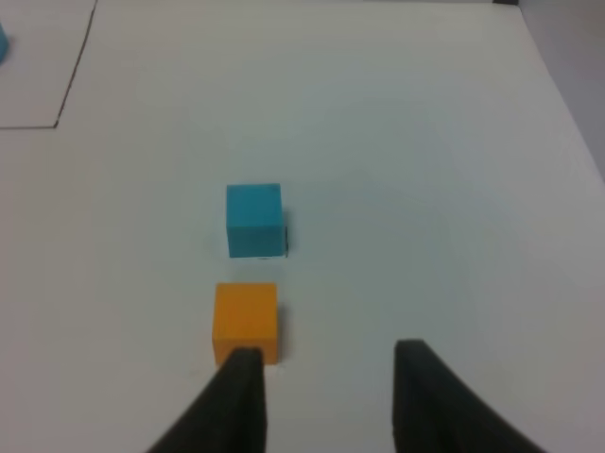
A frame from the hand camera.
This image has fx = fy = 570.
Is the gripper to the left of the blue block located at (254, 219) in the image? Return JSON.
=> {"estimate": false}
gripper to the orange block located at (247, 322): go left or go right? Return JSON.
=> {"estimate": "left"}
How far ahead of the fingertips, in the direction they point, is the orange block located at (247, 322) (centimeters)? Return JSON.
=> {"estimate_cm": 20.6}
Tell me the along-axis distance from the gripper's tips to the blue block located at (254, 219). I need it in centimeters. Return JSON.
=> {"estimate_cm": 27.6}
